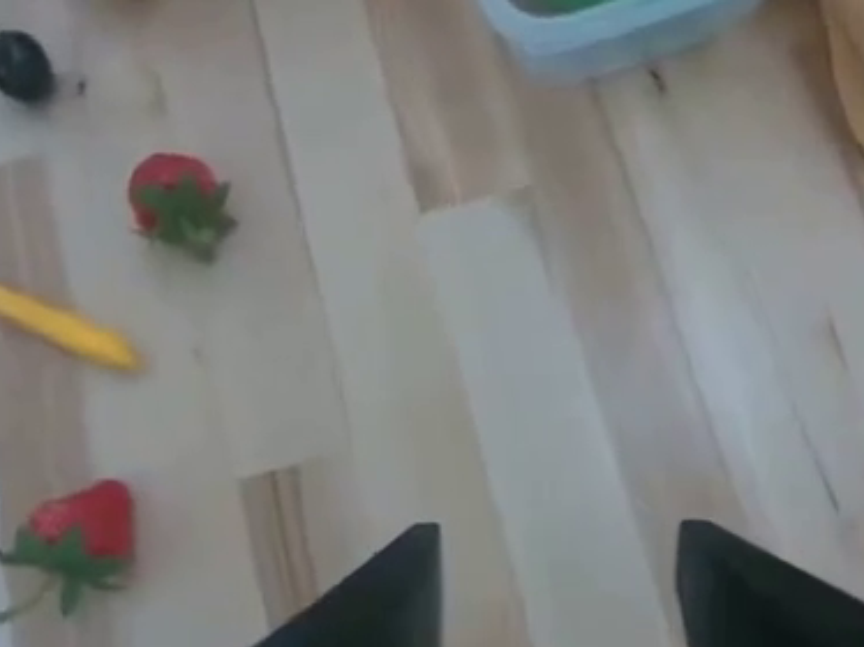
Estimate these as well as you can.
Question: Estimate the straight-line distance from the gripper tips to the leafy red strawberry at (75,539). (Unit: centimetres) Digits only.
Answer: 19.5

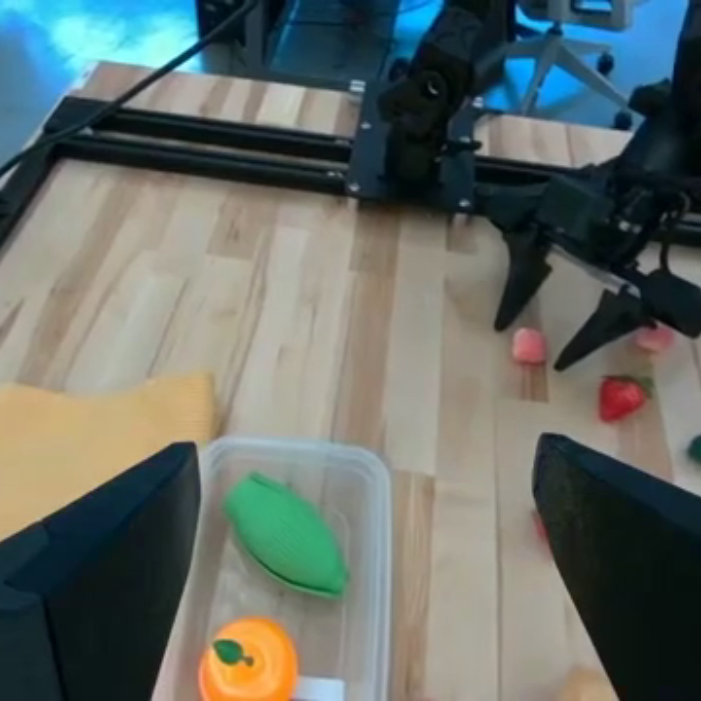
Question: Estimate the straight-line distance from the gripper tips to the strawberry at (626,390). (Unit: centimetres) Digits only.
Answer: 43.5

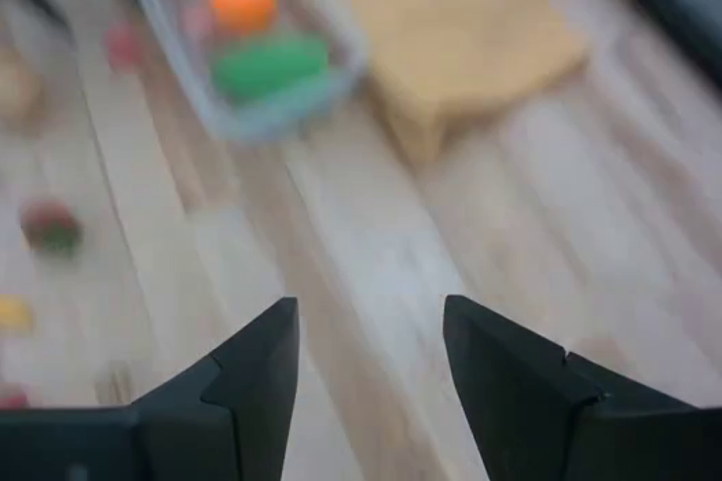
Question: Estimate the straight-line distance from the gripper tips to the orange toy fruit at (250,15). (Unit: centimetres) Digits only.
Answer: 31.1

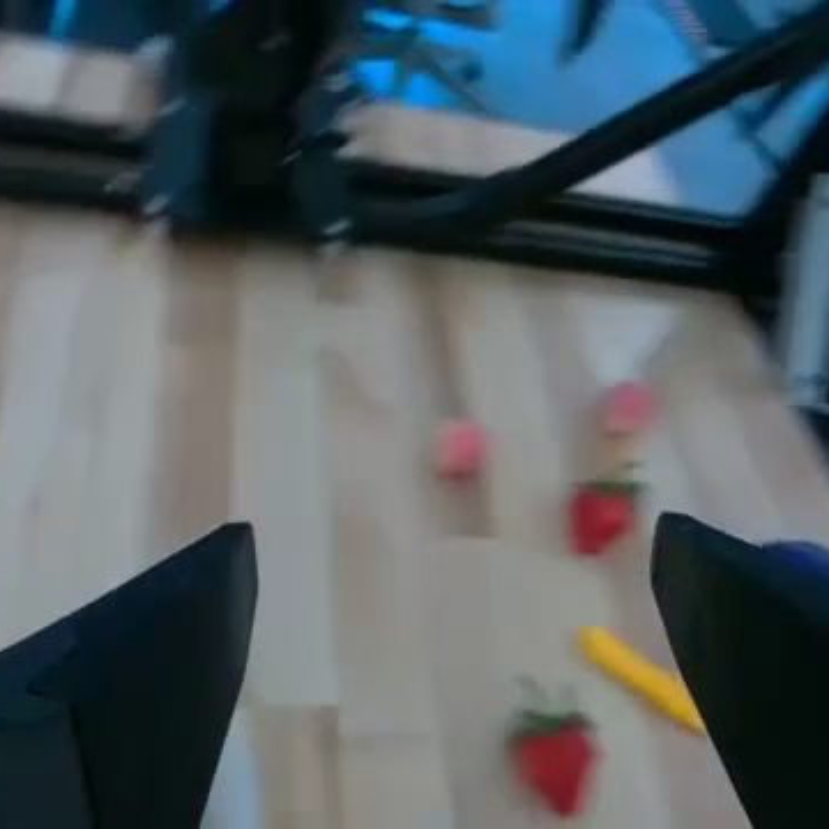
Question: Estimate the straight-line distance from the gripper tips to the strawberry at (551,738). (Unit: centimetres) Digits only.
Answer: 21.2

